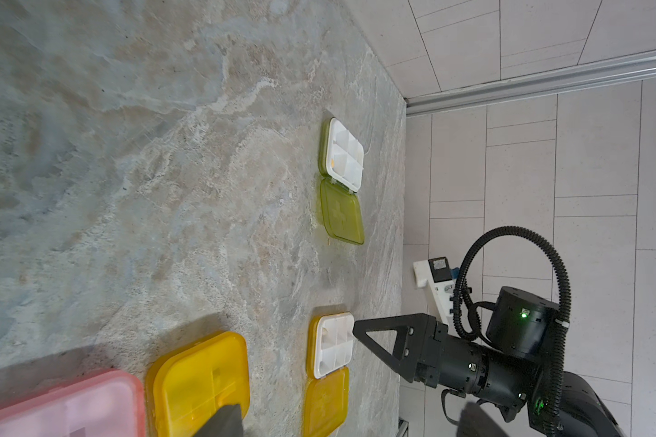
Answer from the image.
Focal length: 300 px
(1) Left or right: which way must the jaws travel to line up with the white tray near (333, 352)?
(A) left
(B) right
Solution: (A)
(2) Along the approach direction, how far is the white tray near (333, 352) past the fingertips?
(A) 121 millimetres
(B) 228 millimetres
Solution: (B)
